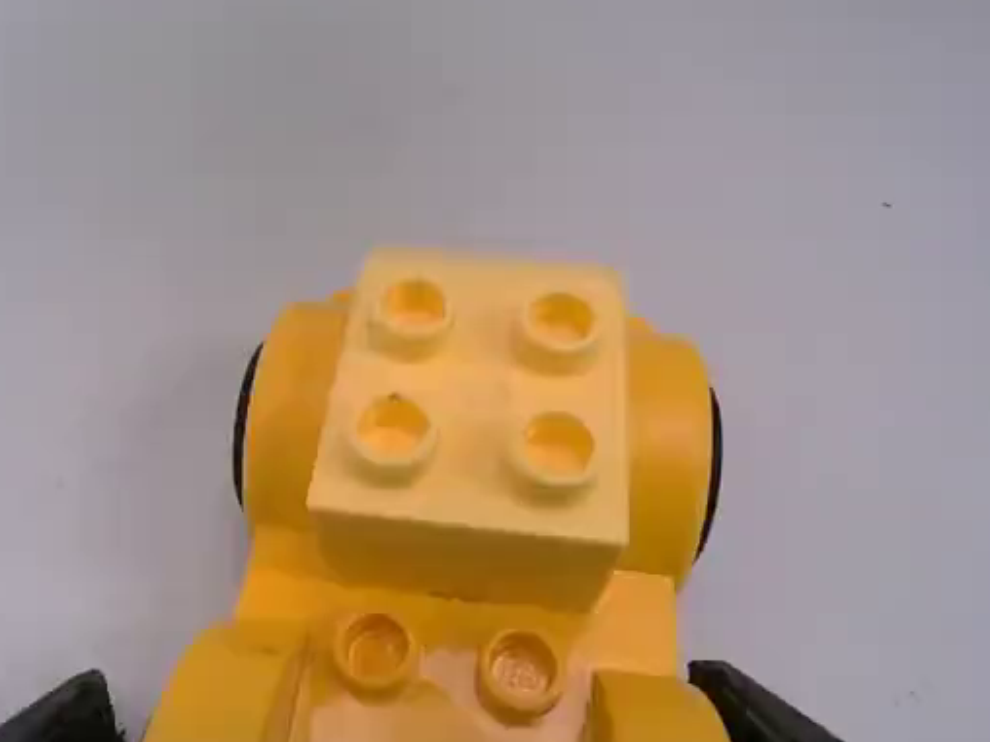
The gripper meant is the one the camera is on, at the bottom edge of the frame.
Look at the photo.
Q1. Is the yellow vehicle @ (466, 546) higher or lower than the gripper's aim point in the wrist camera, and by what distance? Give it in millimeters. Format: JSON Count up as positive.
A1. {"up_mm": 29}

